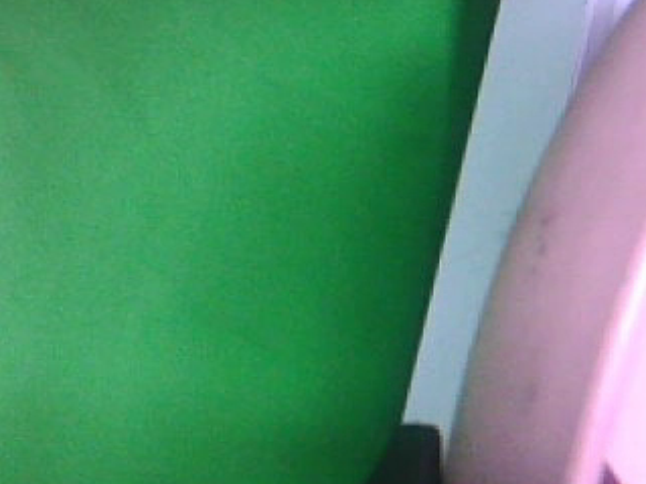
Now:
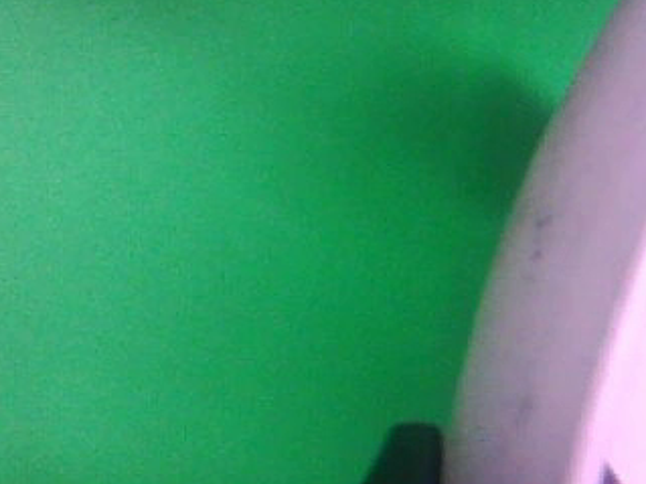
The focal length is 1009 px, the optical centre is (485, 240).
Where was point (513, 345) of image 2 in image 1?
moved
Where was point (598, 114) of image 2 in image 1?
moved
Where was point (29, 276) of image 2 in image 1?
out of view
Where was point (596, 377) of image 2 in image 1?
moved
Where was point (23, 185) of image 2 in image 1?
out of view
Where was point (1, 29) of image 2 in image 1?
out of view
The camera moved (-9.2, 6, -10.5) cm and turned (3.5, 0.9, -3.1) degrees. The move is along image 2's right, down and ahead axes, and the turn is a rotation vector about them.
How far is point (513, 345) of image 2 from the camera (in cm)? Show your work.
Match in image 1: it moved, so can't triangulate
Depth ~ 9.0 cm
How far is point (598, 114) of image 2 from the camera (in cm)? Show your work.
Match in image 1: it moved, so can't triangulate
Depth ~ 9.3 cm
